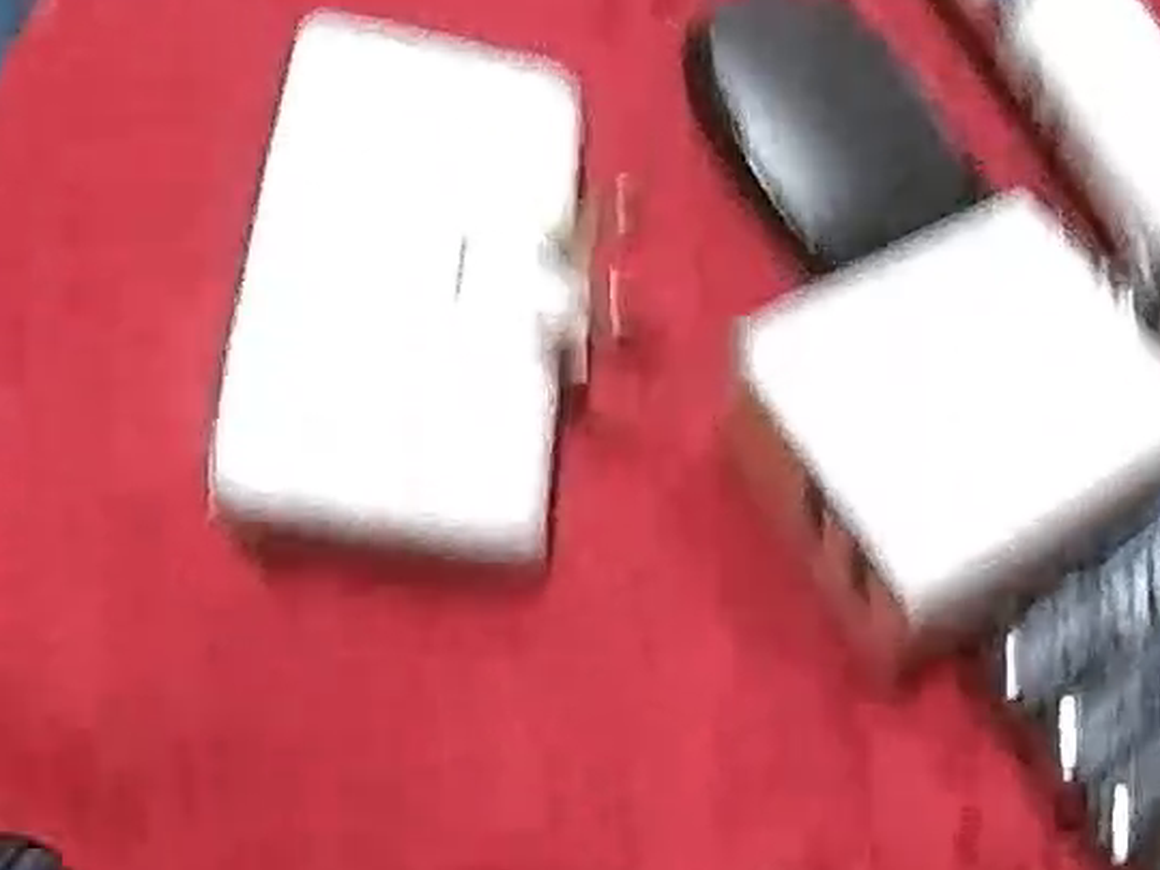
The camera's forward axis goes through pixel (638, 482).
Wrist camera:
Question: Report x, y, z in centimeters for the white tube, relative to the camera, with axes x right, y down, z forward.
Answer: 6.8, -6.0, 18.2

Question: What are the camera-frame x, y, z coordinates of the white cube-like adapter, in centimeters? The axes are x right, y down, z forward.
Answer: 3.7, -0.7, 14.9

